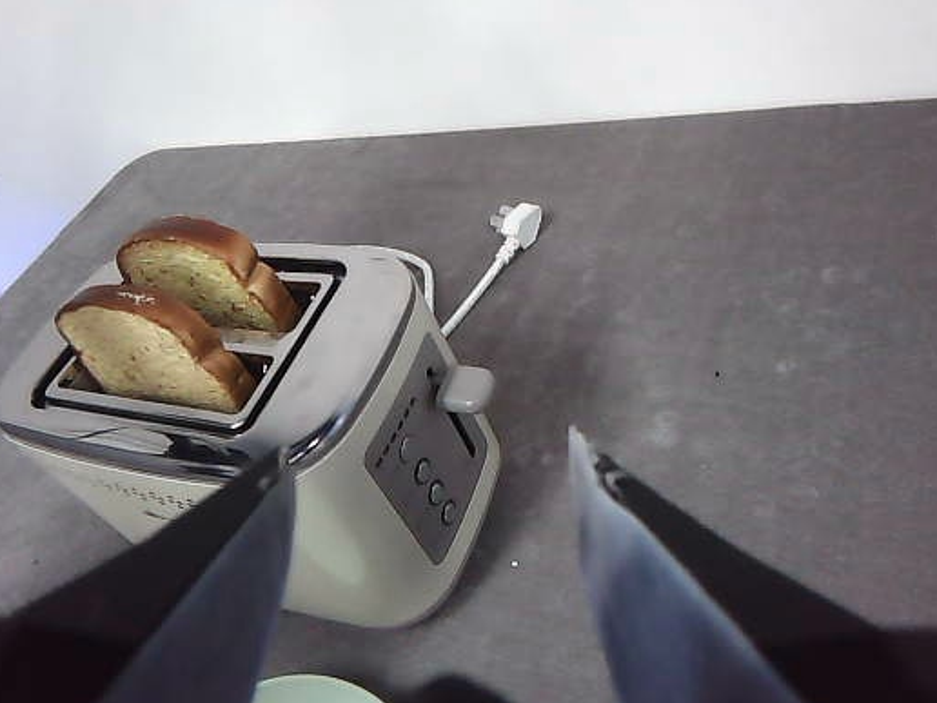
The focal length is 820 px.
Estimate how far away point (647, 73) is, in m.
0.740
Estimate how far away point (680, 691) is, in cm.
9.4
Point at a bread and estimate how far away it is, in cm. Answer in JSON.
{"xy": [142, 344], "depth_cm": 42.8}
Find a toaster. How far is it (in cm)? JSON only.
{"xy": [364, 402], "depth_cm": 39.0}
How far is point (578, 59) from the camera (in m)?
0.757
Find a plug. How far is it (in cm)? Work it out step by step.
Pixel: (518, 222)
Edge pixels: (500, 207), (538, 232)
Size in pixels = √((538 − 500)² + (232 − 207)²) = 45 px
Physical size ≈ 3.9 cm
Distance from the camera = focal length × physical size ÷ size in pixels = 820 × 3.9 ÷ 45 = 71.1 cm
